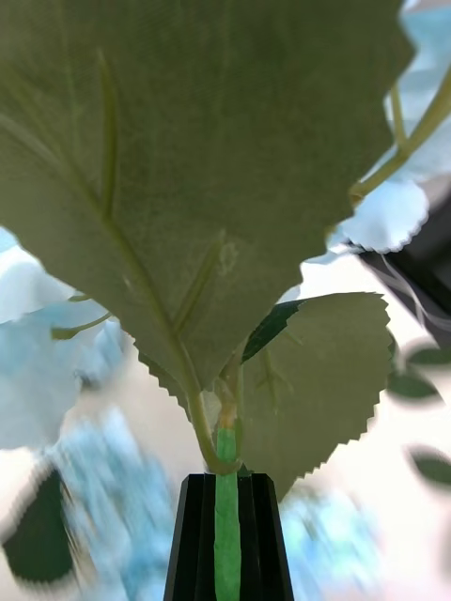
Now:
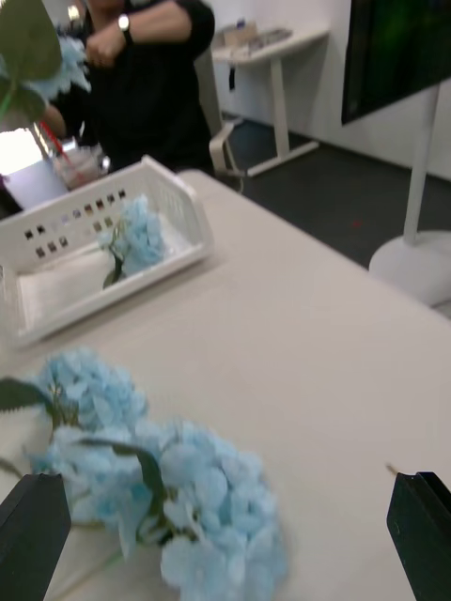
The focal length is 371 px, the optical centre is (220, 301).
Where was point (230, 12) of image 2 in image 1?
out of view
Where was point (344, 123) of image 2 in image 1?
out of view
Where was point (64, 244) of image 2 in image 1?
out of view
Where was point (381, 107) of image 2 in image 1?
out of view
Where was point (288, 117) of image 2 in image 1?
out of view
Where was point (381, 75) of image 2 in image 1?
out of view
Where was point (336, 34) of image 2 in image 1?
out of view
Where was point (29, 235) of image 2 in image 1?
out of view
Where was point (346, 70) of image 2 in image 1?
out of view
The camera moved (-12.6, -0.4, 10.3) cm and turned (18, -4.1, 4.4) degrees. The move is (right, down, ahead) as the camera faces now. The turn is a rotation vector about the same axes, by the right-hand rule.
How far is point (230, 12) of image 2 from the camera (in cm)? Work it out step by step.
Match in image 1: out of view, so can't triangulate
Depth by eye ~ 284.5 cm
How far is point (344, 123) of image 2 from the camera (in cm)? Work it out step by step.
Match in image 1: out of view, so can't triangulate
Depth by eye ~ 89.1 cm
